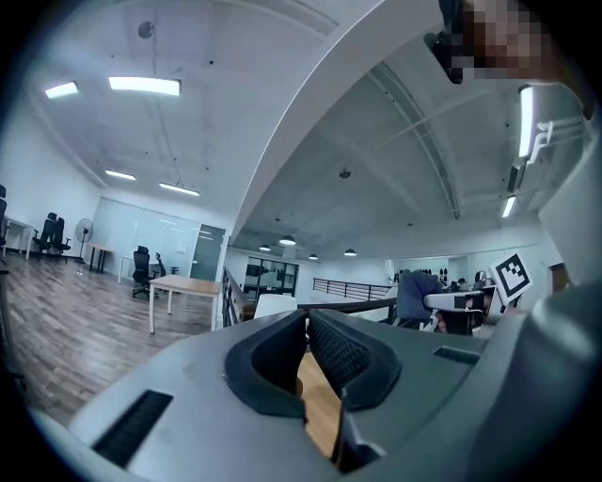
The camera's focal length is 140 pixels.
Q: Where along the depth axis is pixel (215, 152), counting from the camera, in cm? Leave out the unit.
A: 254
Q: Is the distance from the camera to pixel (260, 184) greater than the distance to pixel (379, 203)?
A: no
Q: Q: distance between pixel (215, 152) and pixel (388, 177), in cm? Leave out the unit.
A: 380
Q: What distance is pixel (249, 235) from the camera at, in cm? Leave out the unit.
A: 605
